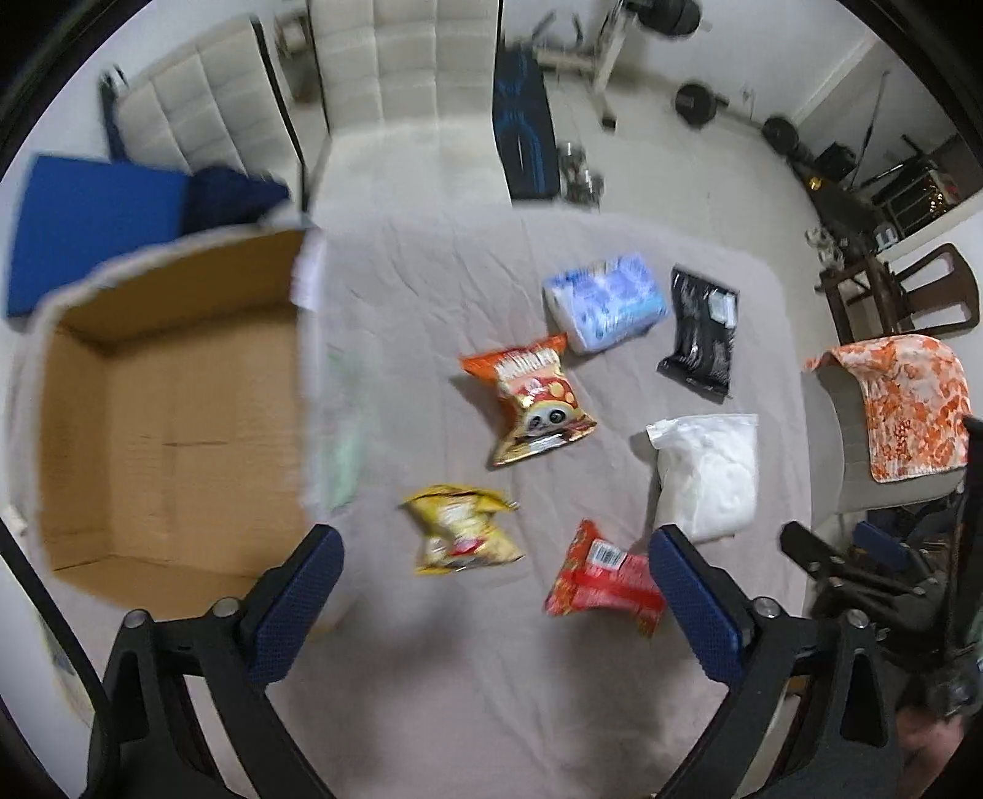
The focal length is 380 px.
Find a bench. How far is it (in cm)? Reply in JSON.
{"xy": [523, 136], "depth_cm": 112.5}
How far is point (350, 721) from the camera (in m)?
0.237
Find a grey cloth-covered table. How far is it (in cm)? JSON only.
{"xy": [430, 707], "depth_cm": 25.0}
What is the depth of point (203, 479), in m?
0.270
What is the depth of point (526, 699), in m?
0.261
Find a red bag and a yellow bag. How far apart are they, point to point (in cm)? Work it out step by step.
Red bag: at (606, 578), depth ≈ 29.3 cm
Yellow bag: at (461, 535), depth ≈ 28.6 cm
Difference across the image ≈ 13.0 cm
Depth difference = 29.3 - 28.6 = 0.7 cm
Total distance = √(difference across the image² + depth difference²) = √(13.0² + 0.7²) = 13.0 cm
